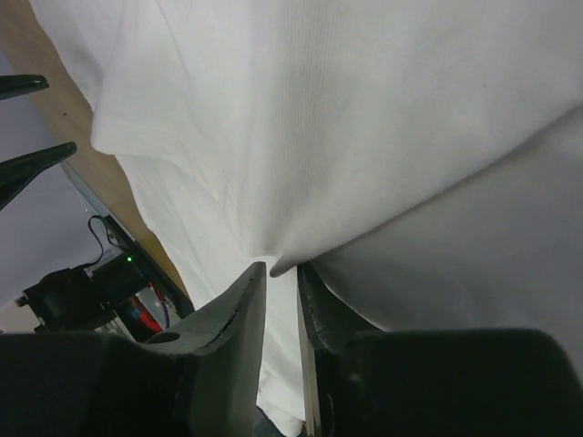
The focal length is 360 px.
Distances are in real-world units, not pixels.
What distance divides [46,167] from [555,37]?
0.222 meters

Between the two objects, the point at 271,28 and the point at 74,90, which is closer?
the point at 271,28

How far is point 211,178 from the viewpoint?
6.61 inches

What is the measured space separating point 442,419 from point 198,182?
167 mm

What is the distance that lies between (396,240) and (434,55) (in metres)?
0.051

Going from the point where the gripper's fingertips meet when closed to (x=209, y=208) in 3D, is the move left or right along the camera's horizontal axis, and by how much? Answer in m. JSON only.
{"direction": "left", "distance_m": 0.040}

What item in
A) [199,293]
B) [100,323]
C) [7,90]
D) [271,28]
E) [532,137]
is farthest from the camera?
[100,323]

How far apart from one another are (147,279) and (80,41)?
37.8 centimetres

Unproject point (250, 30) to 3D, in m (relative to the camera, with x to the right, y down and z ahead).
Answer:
(-0.012, -0.053, 0.099)

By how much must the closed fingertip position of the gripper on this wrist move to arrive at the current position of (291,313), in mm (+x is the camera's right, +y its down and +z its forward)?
(5, 27, 29)

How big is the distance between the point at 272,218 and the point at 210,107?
0.047 metres

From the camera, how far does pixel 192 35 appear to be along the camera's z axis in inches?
4.49

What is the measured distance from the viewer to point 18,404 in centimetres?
3.0

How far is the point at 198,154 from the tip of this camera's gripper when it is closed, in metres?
0.064

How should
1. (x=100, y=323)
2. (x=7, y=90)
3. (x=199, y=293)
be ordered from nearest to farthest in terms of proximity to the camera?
1. (x=7, y=90)
2. (x=199, y=293)
3. (x=100, y=323)

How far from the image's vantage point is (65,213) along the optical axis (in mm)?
730

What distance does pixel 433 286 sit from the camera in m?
0.100

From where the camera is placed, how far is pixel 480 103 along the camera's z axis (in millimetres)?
65

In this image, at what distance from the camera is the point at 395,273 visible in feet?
0.359

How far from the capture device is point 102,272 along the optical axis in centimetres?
49.0

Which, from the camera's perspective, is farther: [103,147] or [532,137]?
[103,147]

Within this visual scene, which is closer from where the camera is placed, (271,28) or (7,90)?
(271,28)

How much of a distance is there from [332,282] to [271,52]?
0.276ft

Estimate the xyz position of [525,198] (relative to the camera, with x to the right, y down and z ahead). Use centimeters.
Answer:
(4.4, -0.4, 6.8)

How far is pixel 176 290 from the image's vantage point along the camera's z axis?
483 mm

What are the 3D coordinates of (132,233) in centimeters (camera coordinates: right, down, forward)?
(-21.5, 1.7, 47.9)

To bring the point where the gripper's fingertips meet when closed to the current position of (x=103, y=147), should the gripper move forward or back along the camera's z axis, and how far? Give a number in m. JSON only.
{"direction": "forward", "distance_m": 0.041}
